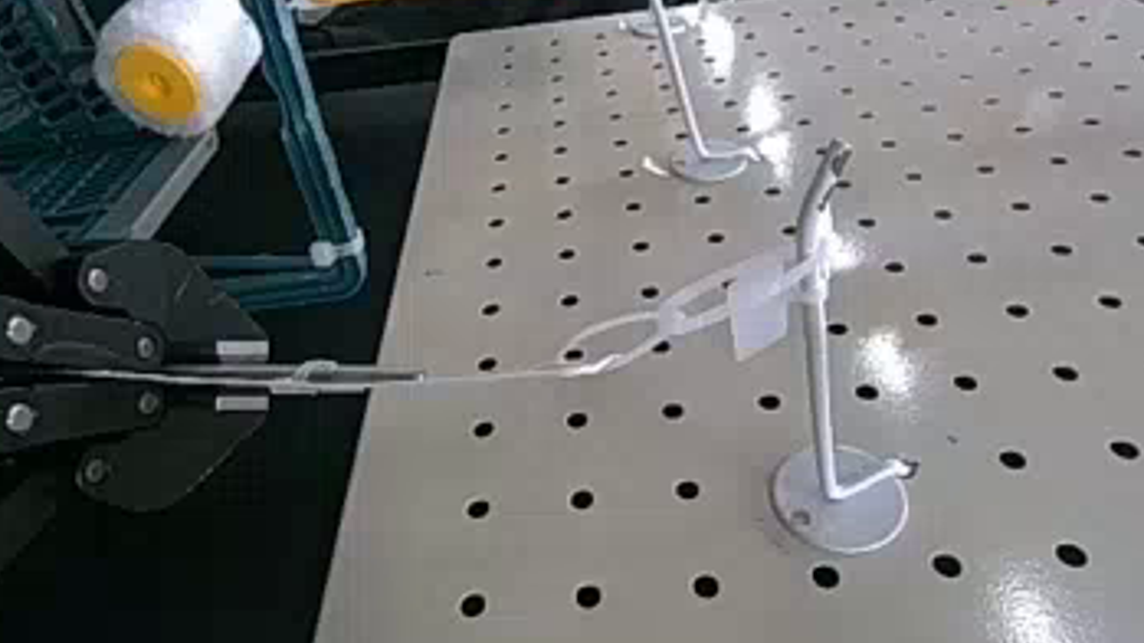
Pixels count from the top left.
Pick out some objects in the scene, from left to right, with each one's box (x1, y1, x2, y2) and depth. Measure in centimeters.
yellow object: [115, 43, 203, 125]; 23.6 cm
white metal hook stand: [770, 141, 911, 554]; 18.3 cm

